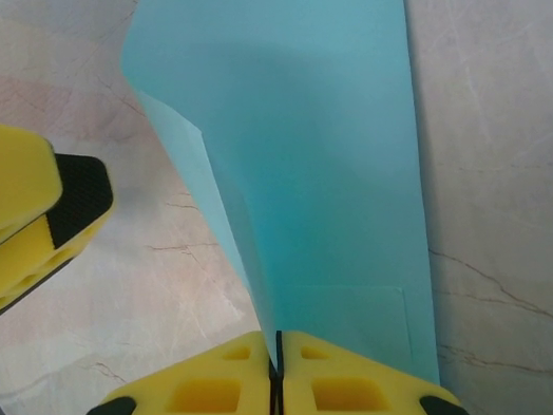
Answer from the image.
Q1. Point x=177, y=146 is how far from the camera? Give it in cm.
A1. It's 15.1cm away.

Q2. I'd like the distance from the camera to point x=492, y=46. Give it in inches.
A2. It's about 3.2in away.

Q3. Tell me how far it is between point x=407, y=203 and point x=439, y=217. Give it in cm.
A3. About 0.7cm.

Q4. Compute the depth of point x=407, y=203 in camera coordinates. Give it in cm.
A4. 9.2cm, roughly.

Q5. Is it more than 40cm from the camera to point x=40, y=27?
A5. No.

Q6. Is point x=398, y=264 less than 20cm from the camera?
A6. Yes.

